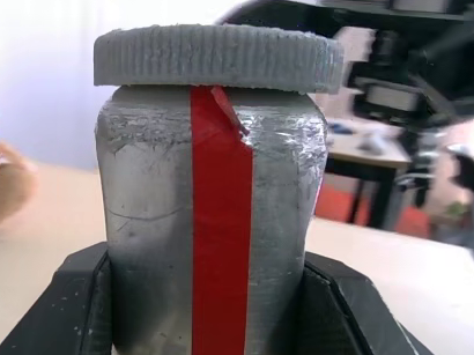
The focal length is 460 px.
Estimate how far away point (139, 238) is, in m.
0.08
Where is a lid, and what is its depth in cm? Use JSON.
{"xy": [219, 57], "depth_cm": 7.0}
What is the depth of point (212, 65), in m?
0.07
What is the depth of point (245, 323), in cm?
7.8
